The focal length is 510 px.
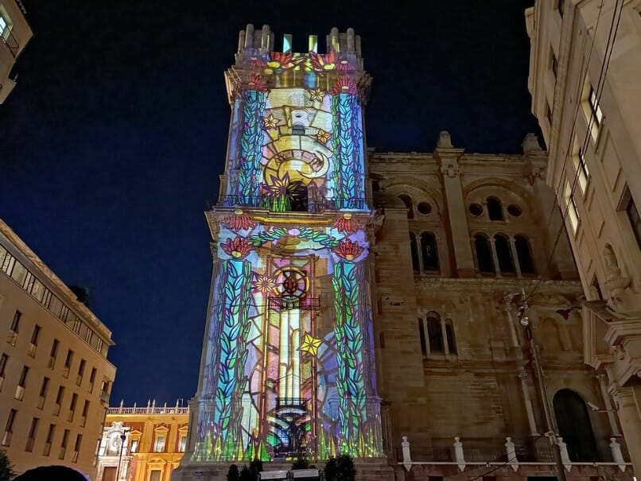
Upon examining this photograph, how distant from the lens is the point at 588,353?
14430 mm

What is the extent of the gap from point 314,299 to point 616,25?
661 inches

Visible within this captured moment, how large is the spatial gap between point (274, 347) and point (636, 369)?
1533 centimetres

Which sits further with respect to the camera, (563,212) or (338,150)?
(338,150)

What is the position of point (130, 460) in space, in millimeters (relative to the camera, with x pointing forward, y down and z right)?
(50000, 21624, -18618)

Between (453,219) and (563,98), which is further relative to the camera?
(453,219)

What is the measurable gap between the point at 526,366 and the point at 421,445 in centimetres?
727

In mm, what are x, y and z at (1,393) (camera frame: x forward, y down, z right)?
(24094, 7260, -15065)

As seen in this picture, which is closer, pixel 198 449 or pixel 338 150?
pixel 198 449

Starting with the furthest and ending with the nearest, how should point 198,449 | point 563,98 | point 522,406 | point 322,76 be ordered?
point 322,76 → point 522,406 → point 198,449 → point 563,98

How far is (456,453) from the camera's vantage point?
893 inches

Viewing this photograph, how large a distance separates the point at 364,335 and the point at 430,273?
32.9ft

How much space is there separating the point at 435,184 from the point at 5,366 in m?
27.0

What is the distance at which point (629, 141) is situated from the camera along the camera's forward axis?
10.6m

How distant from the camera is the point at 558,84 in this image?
14969mm

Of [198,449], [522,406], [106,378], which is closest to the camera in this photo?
[198,449]

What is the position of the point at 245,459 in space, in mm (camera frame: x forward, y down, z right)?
(20047, 8638, -2958)

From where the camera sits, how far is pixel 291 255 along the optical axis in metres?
25.8

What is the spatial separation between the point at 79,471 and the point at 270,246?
2311 centimetres

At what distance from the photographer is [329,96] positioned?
30.3m

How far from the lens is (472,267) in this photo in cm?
3091

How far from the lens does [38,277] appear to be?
28188 mm

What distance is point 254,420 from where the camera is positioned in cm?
2122
